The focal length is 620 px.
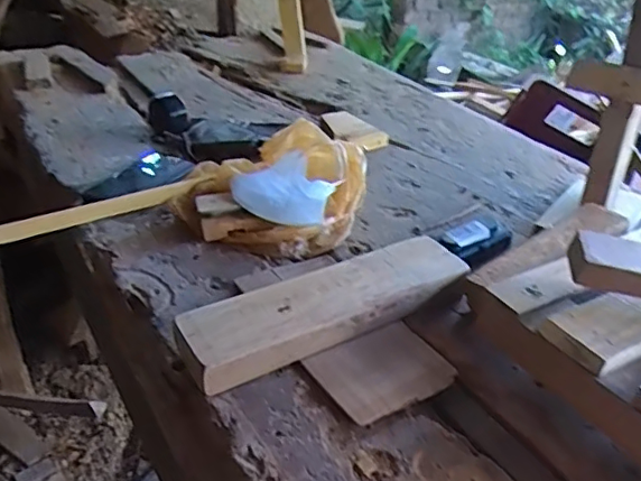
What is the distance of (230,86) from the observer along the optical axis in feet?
3.94

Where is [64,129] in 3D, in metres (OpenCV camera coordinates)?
(-0.391, -0.169, 0.974)

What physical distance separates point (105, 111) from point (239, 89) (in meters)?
0.24

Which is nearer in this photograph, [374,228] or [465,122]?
[374,228]

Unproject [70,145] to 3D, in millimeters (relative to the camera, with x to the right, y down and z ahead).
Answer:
(-377, -143, 959)

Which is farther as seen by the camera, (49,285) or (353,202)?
(49,285)

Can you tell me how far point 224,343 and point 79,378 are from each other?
103.2 centimetres

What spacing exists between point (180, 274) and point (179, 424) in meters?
0.18

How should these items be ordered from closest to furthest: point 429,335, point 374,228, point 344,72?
point 429,335
point 374,228
point 344,72

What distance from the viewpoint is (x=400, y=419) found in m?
0.51

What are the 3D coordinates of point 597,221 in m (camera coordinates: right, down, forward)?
(0.298, -0.021, 0.658)

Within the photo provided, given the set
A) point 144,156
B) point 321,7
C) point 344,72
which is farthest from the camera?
point 321,7

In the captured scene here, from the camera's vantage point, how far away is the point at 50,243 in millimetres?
1303

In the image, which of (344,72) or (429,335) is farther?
(344,72)

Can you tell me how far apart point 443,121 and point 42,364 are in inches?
43.16

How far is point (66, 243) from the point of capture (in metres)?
1.29

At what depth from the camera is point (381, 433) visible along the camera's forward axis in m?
0.49

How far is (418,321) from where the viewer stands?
0.61 meters

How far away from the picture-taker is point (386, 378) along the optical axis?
1.765ft

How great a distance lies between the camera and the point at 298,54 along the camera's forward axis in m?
1.26

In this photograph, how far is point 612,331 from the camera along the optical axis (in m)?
0.48

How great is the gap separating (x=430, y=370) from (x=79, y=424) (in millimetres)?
1012

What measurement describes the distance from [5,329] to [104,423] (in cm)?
32.7
